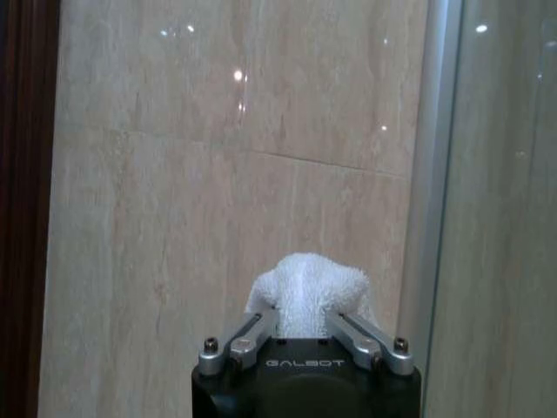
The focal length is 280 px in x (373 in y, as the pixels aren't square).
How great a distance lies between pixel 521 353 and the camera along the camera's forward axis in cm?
42.9

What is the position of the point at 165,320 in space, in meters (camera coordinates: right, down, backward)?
(-0.161, 0.110, -0.390)

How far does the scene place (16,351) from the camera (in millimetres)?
357

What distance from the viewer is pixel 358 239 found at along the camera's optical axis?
411 mm

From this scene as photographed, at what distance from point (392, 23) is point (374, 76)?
0.064 meters

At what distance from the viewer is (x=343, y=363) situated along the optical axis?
0.124 metres

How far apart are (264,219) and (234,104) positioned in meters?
0.127

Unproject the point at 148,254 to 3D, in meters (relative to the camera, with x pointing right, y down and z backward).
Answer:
(-0.183, 0.042, -0.387)

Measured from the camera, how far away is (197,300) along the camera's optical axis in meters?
0.393

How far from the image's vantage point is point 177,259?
1.280ft

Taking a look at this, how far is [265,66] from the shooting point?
395mm

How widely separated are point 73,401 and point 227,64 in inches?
15.93

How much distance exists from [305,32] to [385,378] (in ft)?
1.223

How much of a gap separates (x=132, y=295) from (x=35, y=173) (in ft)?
0.542

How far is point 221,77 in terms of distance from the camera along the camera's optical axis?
390 millimetres

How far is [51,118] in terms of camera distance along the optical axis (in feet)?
1.200

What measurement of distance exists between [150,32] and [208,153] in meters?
0.144

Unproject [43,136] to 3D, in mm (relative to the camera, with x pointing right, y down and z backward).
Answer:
(-304, -74, -357)
